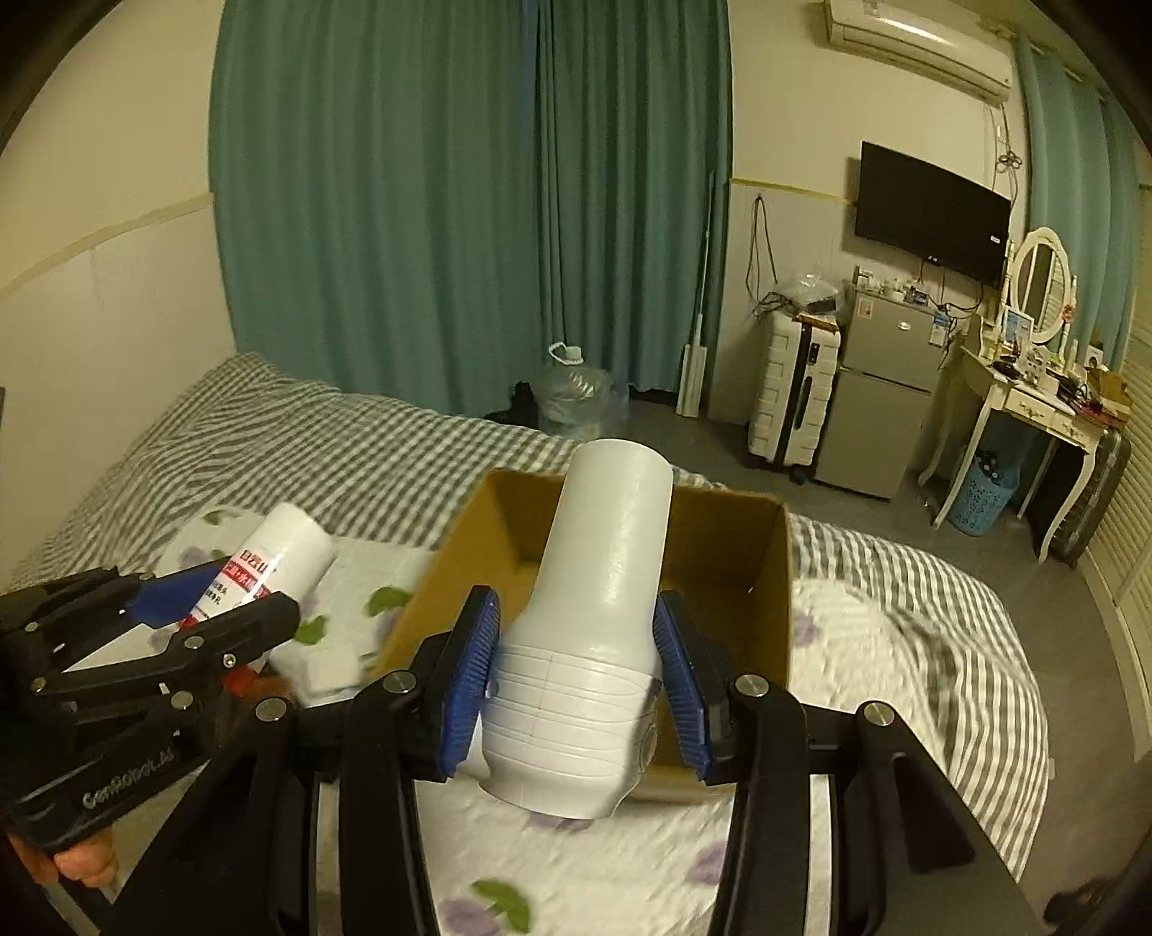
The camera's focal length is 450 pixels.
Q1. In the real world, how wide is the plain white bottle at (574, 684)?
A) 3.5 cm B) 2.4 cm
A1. A

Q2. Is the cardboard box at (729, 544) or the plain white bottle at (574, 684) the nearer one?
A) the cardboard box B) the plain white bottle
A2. B

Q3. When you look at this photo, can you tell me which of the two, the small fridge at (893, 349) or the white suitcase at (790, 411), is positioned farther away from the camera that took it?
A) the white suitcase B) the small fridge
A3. A

